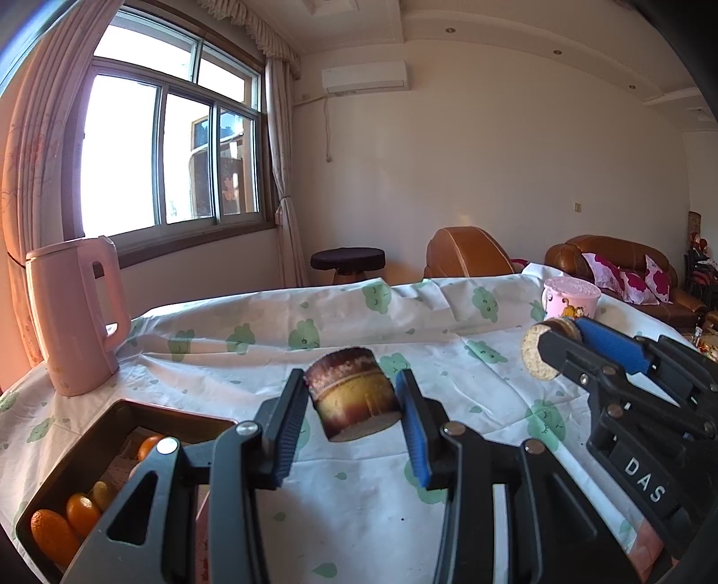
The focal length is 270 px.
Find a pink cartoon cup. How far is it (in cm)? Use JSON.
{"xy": [569, 297], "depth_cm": 30.0}
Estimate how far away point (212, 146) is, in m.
1.443
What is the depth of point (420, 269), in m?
2.475
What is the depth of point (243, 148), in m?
1.866
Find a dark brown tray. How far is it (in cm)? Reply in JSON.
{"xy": [130, 414], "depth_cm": 18.7}
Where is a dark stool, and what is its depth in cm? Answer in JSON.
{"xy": [350, 262], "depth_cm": 202.0}
